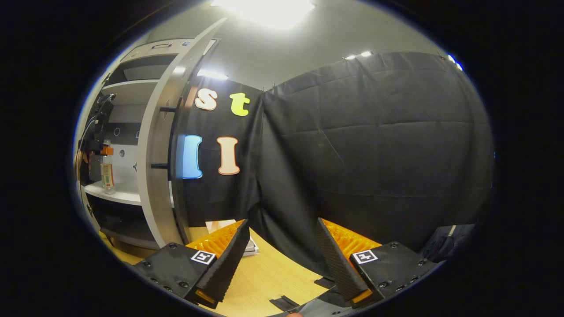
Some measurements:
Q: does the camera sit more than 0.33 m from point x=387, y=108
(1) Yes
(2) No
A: 1
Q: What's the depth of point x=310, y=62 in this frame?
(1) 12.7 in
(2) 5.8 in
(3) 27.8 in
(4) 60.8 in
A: 4
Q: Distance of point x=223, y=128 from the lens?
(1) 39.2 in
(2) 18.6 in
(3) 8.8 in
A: 1
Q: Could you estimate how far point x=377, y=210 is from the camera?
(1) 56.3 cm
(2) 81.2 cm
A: 1
